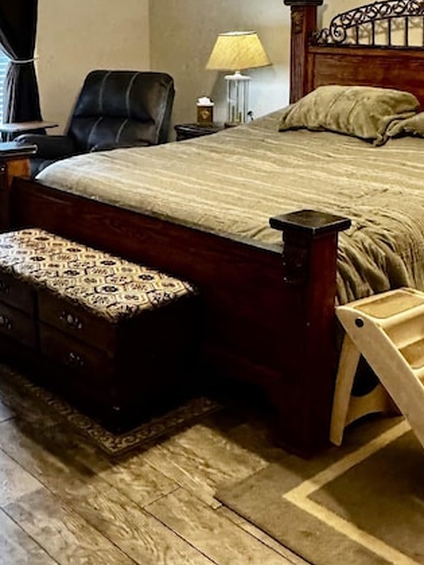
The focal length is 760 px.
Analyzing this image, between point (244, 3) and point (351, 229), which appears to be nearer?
point (351, 229)

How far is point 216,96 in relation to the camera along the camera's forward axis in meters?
6.00

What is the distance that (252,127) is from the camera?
187 inches

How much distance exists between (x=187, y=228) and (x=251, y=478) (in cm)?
95

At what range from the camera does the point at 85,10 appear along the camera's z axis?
5.97 meters

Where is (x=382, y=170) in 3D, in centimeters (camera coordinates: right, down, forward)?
(81, -54, 353)

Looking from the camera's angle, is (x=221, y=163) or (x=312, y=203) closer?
(x=312, y=203)

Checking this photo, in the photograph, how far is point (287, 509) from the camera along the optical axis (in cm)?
238

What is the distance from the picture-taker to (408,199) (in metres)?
3.01

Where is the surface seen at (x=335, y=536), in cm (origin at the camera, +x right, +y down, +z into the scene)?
(36, 73, 226)

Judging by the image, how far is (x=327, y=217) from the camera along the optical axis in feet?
7.97

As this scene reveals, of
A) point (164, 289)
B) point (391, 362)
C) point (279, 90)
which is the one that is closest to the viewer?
point (391, 362)

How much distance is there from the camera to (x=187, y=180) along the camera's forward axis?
3.39m

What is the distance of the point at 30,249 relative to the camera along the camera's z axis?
3.26 m

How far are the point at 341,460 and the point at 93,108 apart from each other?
4.02 m

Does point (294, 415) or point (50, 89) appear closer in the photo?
point (294, 415)

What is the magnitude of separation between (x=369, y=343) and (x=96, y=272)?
1.14m

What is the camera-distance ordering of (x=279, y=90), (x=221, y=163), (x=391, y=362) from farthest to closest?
(x=279, y=90), (x=221, y=163), (x=391, y=362)

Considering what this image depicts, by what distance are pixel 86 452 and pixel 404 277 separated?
4.19 ft

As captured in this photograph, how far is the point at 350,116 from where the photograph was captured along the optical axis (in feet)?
14.0

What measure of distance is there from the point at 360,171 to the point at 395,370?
4.60ft

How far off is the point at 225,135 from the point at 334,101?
696mm

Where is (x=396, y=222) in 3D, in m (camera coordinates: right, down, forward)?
(0.69, -0.23, 2.79)
